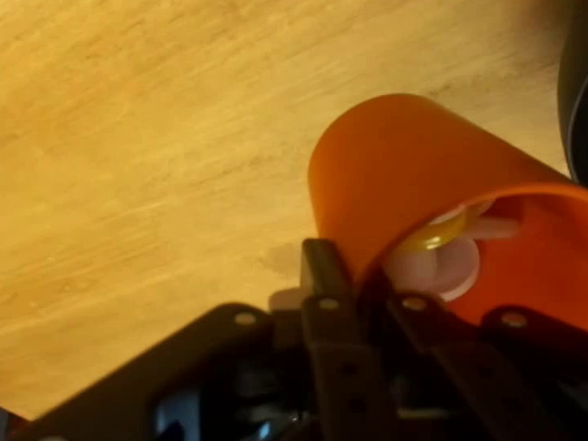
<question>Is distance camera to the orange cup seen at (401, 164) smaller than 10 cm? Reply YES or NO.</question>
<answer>NO</answer>
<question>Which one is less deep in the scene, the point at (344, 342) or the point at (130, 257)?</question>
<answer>the point at (344, 342)</answer>
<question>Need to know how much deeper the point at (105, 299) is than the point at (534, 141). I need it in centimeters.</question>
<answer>11.2 cm</answer>
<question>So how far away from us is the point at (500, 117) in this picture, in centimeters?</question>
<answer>31.9 cm</answer>
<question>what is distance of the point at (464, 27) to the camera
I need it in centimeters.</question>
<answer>27.5 cm</answer>
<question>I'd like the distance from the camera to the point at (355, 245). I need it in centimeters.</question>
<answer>15.5 cm</answer>
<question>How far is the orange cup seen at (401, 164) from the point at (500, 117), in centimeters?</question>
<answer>17.6 cm</answer>
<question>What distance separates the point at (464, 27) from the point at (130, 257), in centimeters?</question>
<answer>25.6 cm</answer>
